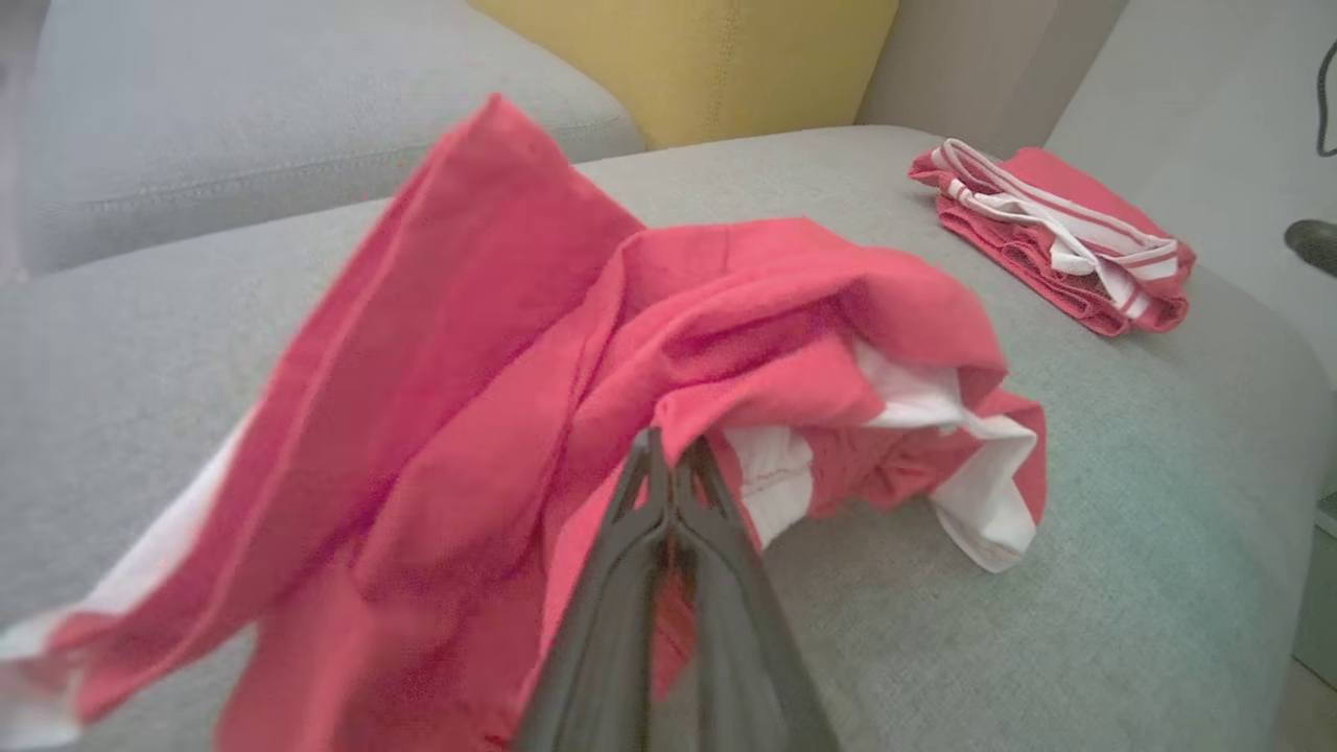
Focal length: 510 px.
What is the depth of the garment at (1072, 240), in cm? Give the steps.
Actual size ≈ 18.2 cm
Edge pixels: (941, 146), (1183, 319)
Size in pixels = √((1183 − 941)² + (319 − 146)²) = 297 px
Distance from the camera = focal length × actual size / size in pixels = 510 × 18.2 / 297 = 31.3 cm
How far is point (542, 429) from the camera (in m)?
0.12
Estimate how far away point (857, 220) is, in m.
0.34
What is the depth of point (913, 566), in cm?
17.6
